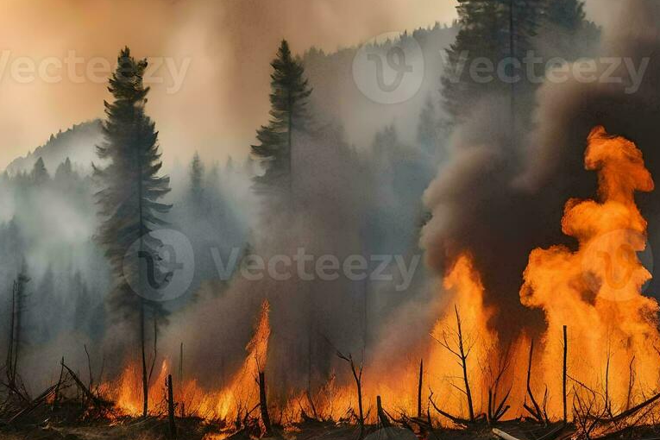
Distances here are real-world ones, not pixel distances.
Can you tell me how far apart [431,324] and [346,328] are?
752 cm

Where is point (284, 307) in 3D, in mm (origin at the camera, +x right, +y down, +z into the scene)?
(-1913, 3748, 39121)

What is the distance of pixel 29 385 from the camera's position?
155ft

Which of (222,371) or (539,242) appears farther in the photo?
(222,371)

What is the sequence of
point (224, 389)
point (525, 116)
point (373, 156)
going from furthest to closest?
point (373, 156), point (525, 116), point (224, 389)

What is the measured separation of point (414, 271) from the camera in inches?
1598

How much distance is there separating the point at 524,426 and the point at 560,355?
5099mm

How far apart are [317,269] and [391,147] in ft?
47.8

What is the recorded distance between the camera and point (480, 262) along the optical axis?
76.3 ft

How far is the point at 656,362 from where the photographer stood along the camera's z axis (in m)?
17.1

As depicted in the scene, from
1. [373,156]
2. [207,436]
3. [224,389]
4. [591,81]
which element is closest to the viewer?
[207,436]

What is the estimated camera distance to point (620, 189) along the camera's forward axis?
19092 millimetres

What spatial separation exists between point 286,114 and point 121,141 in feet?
23.6

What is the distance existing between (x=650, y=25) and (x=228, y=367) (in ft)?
76.5

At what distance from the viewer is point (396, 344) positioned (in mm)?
33669

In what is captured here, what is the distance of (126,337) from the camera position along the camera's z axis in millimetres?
41369

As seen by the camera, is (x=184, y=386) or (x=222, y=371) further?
(x=222, y=371)

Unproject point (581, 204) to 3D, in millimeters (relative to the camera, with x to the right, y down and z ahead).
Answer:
(5311, -339, 18856)

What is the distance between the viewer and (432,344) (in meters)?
25.1

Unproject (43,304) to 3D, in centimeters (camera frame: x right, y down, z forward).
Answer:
(-2310, 705, 7732)

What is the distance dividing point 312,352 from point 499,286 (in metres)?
15.5

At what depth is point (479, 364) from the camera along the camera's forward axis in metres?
19.0
